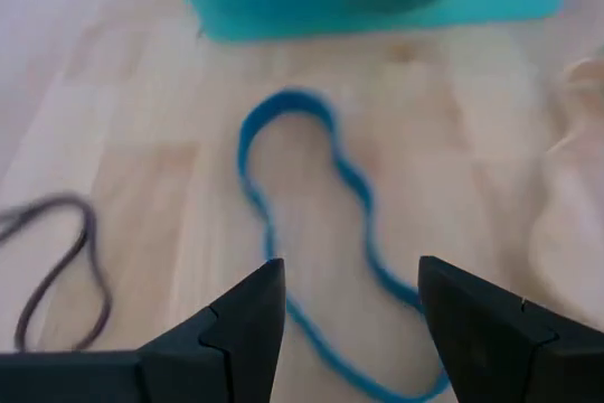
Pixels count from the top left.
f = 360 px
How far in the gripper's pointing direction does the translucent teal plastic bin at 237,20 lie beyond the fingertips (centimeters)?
Roughly 14.4cm ahead of the tips.

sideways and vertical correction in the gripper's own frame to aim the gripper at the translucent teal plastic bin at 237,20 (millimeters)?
You'd move 58mm left and 86mm up.

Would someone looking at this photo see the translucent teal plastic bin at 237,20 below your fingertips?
No.

